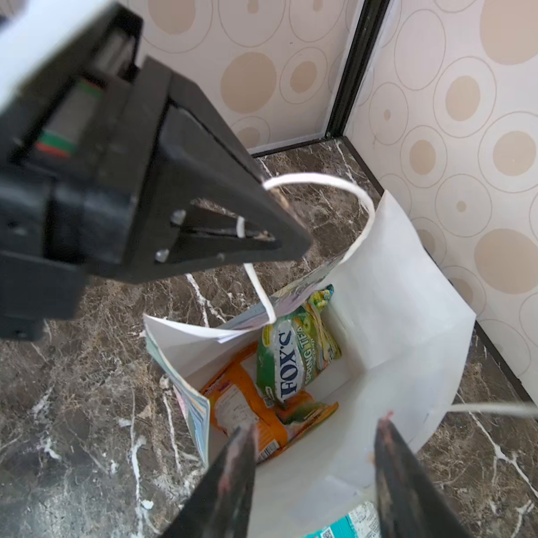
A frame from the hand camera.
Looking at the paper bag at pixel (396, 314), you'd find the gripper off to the left in this shot.
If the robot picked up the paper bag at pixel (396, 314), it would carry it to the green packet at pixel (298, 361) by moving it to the left in the frame.
